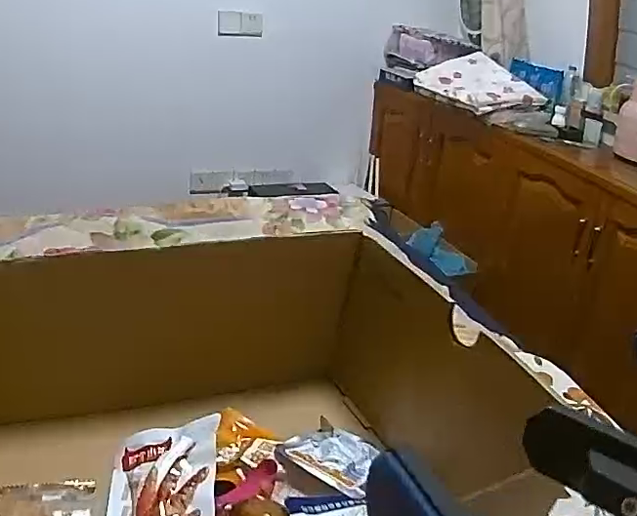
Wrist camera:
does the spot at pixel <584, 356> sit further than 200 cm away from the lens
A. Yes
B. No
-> B
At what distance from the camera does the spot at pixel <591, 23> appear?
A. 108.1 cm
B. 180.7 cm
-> B
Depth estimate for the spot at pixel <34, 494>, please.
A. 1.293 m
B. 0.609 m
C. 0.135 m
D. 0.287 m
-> D
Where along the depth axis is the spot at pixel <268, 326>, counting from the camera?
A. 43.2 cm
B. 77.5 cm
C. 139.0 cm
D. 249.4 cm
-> A
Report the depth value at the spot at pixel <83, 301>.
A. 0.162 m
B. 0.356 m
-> B
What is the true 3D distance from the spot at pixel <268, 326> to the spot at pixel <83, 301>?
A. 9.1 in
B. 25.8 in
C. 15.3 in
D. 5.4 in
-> D
